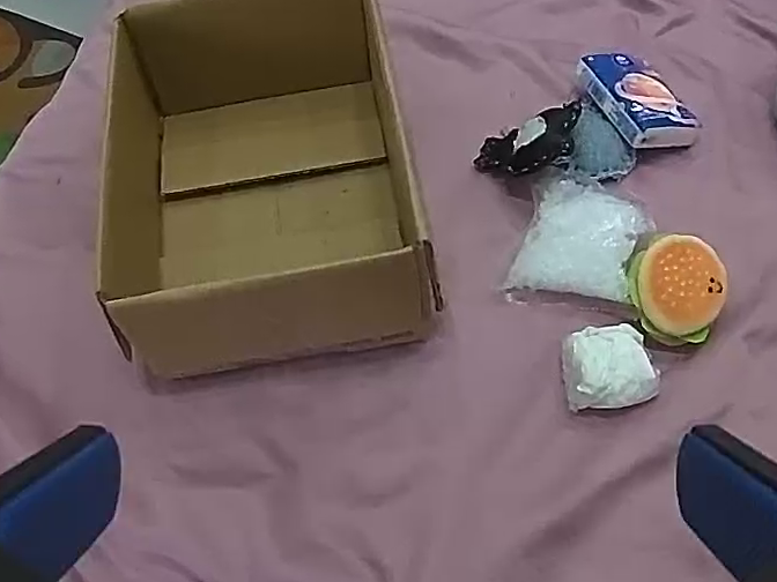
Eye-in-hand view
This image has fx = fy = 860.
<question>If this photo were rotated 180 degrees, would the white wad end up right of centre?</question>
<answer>no</answer>
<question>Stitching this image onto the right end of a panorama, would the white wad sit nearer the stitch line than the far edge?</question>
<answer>no</answer>
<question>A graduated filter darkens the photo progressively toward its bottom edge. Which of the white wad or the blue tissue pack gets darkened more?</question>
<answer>the white wad</answer>
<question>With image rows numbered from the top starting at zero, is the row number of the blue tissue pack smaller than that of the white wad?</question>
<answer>yes</answer>
